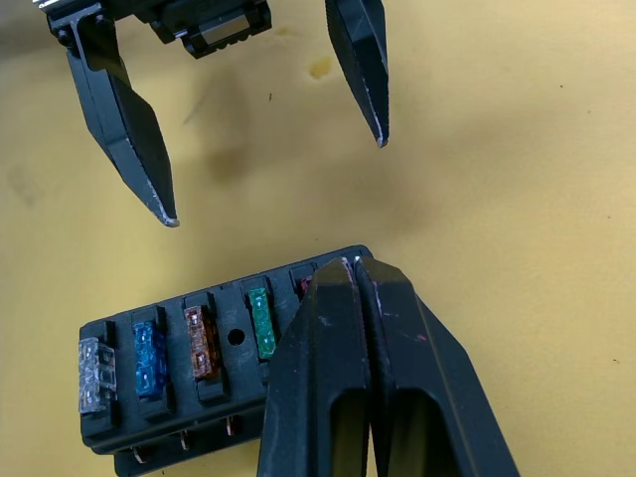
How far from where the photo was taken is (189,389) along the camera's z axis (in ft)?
0.351

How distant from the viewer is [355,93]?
0.140 metres

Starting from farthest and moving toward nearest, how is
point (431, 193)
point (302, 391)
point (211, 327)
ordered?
point (431, 193) → point (211, 327) → point (302, 391)

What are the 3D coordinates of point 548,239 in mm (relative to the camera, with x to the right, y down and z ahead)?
(80, 2, 134)

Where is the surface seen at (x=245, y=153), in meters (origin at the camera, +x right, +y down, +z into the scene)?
(-0.032, -0.036, 0.172)

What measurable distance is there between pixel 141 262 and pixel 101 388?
0.203 feet

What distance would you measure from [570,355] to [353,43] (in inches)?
4.70

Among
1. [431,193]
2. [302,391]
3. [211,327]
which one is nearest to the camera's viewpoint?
[302,391]

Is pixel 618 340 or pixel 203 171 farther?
pixel 203 171

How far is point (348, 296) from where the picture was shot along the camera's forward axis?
0.074 m

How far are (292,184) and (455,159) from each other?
0.066 meters

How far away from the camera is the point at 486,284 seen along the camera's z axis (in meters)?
0.131

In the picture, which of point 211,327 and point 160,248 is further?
point 160,248

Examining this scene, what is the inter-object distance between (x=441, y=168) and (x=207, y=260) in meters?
0.098

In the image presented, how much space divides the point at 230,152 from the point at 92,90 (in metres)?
0.058

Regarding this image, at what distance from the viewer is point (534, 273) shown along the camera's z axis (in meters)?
0.130

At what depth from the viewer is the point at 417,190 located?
149mm

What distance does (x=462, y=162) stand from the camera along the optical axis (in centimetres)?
15.1

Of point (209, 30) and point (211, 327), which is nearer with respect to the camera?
point (211, 327)

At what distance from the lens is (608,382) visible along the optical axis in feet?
0.372

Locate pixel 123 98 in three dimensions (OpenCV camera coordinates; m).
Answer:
(-0.066, -0.046, 0.132)

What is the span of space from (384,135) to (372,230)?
0.116 feet

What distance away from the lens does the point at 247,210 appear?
160 millimetres
